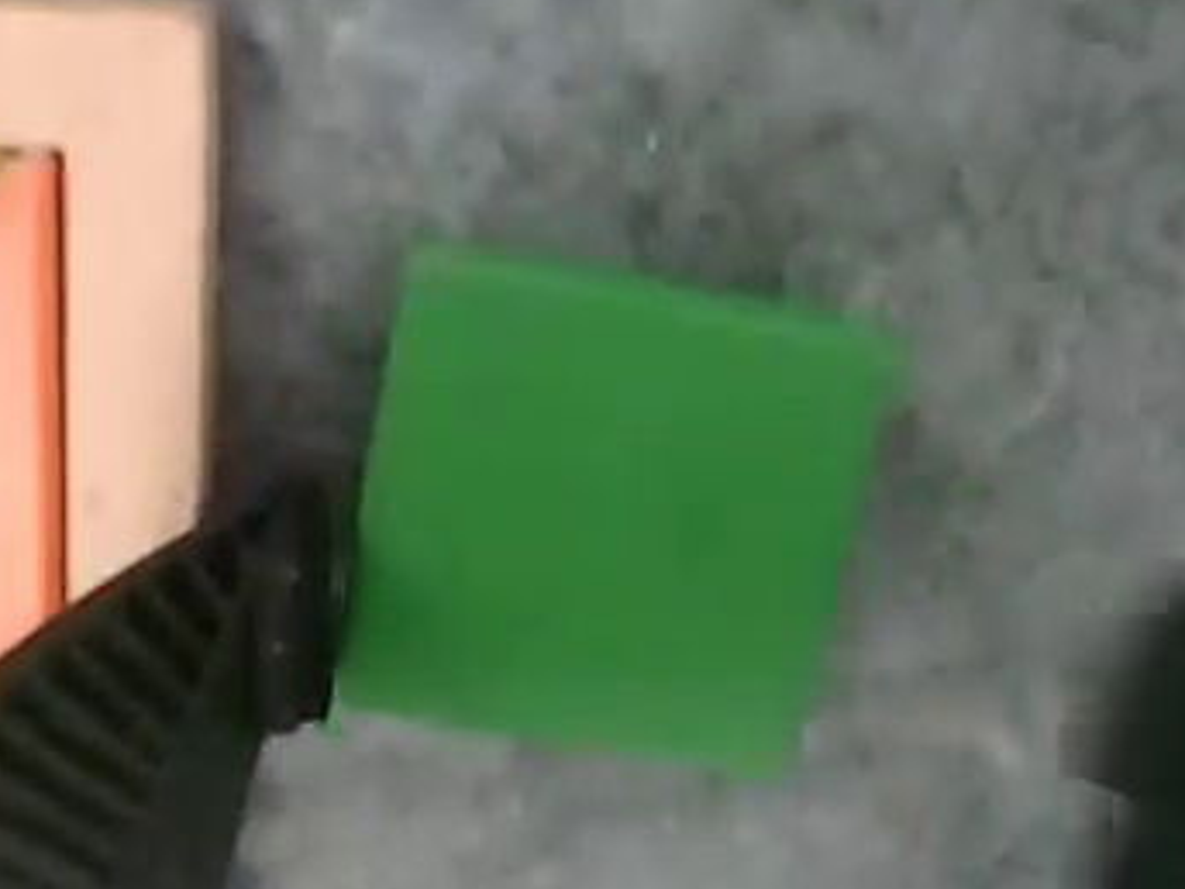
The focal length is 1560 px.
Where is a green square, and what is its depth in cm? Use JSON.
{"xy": [614, 511], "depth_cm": 11.8}
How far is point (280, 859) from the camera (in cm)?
14.2
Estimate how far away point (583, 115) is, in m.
0.124
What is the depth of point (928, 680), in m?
0.136
